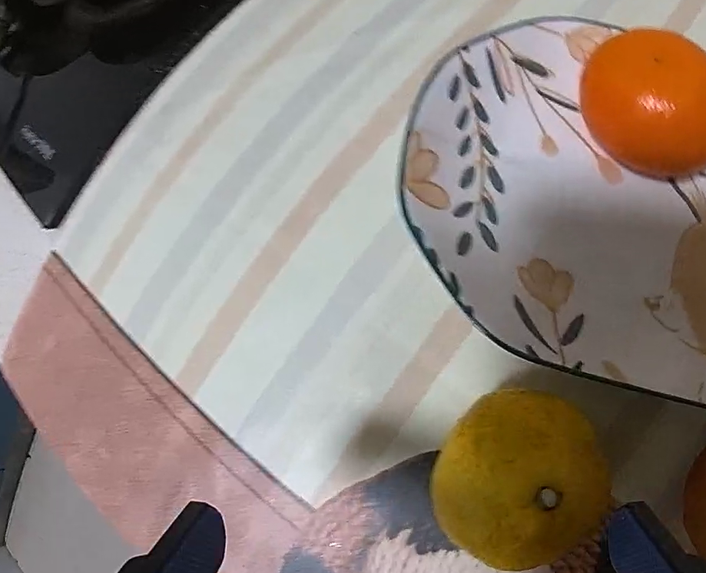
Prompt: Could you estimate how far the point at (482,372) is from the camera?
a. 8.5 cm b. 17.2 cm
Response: b

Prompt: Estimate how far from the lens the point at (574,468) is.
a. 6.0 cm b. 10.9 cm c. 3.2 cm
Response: b

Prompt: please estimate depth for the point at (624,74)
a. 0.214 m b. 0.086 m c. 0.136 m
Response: c

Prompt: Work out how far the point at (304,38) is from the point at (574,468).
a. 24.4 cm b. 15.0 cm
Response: a

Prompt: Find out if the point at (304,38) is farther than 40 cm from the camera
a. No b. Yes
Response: a

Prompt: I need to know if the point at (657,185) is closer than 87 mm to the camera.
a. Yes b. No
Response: b

